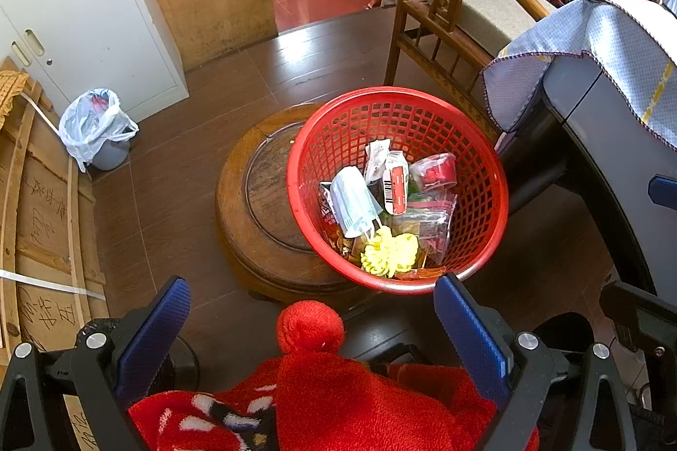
**To grasp the face mask, what opening width is needed?**
about 4.2 centimetres

**From where this photo was taken, how far away is the red basket?**
about 26.5 centimetres

**Which is at a greater distance from the camera, the face mask or the round wooden stool?**
the round wooden stool

